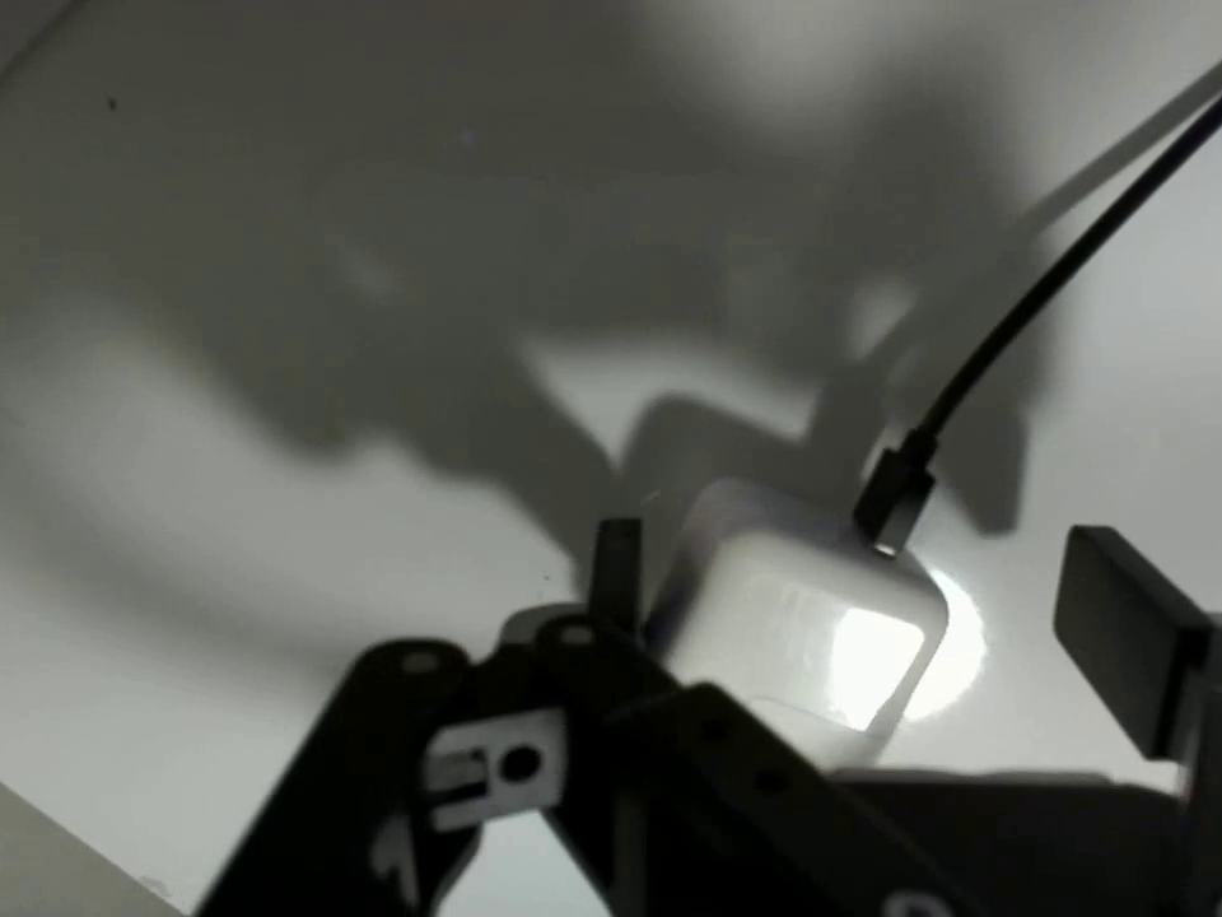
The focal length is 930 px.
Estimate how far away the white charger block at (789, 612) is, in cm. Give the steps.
Physical size ≈ 4.7 cm
Edges: (677, 544), (913, 689)
Size in pixels = √((913 − 677)² + (689 − 544)²) = 277 px
Distance = focal length × physical size / size in pixels = 930 × 4.7 / 277 = 15.8 cm
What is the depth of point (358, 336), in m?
0.163
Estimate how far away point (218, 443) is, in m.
0.167
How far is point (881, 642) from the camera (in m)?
0.152
